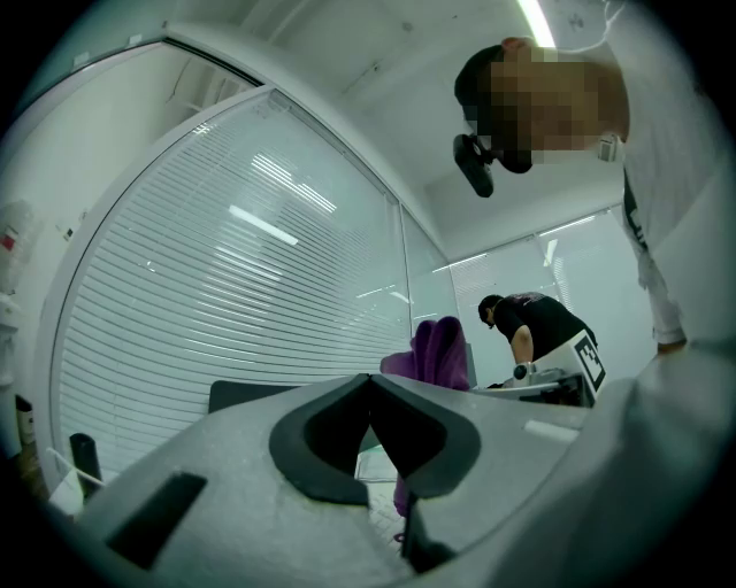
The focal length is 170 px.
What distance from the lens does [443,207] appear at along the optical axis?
2.449 m

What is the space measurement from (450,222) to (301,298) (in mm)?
2506

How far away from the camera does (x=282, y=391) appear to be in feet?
1.149

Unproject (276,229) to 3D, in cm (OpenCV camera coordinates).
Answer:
(-30.9, -21.3, 52.5)

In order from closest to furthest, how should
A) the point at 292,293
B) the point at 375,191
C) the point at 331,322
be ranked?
the point at 292,293 < the point at 331,322 < the point at 375,191

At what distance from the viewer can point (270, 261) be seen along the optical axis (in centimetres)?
48.6

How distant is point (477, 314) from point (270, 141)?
2283 millimetres

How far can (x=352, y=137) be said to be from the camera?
1.159 meters

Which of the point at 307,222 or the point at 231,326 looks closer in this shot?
the point at 231,326

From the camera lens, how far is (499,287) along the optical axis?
171.8 cm

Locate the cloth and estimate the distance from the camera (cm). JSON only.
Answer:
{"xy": [441, 351], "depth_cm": 12.4}

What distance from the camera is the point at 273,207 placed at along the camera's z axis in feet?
1.742

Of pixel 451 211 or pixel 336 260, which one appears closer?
pixel 336 260

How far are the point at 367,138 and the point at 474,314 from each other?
7.325 feet

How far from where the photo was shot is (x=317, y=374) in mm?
499

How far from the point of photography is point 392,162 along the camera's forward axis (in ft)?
5.594

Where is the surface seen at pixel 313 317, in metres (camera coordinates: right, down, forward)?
(-0.181, 0.083, 0.550)

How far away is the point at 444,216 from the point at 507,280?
1.330 m
